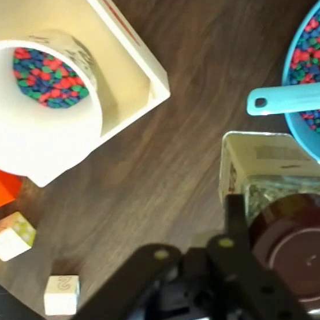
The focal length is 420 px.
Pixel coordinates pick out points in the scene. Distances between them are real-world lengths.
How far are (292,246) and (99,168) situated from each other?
0.307 metres

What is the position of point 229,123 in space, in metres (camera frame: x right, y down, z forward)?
(0.068, -0.036, 0.413)

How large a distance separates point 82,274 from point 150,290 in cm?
41.0

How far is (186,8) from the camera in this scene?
0.364 meters

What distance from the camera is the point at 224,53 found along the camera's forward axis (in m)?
0.382

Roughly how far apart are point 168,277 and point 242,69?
12.21 inches

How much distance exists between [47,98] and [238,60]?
0.170m

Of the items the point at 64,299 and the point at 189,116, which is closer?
the point at 189,116

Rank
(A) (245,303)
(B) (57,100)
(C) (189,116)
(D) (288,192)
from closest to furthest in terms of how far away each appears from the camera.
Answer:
1. (A) (245,303)
2. (D) (288,192)
3. (B) (57,100)
4. (C) (189,116)

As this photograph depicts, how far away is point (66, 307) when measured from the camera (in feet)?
1.554

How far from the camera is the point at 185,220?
463 millimetres

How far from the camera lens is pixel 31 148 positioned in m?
0.314

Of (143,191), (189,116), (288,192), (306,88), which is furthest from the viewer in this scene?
(143,191)

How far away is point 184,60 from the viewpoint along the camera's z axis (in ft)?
1.259

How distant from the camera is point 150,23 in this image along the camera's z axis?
0.370m

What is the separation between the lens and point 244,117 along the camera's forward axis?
41.0 cm

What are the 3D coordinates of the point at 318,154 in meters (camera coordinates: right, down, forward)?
(0.139, -0.005, 0.359)

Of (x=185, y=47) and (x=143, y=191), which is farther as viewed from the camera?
(x=143, y=191)

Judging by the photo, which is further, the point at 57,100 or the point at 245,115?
the point at 245,115

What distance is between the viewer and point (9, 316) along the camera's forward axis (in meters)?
1.272

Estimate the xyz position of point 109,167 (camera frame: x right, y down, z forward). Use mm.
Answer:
(-49, 8, 430)

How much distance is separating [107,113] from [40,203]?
0.123 metres

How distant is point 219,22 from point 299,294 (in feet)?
0.910
